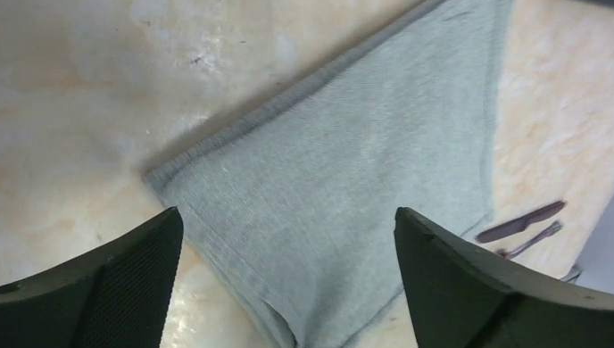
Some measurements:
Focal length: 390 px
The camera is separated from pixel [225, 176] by 19.3 centimetres.
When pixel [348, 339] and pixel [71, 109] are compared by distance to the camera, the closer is pixel [71, 109].
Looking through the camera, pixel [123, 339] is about 9.4 centimetres away.
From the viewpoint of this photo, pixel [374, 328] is 37.0 centimetres away.
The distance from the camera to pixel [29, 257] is 15.4 centimetres.
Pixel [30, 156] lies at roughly 13.9 centimetres from the camera.
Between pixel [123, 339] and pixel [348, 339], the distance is 28.7 centimetres.
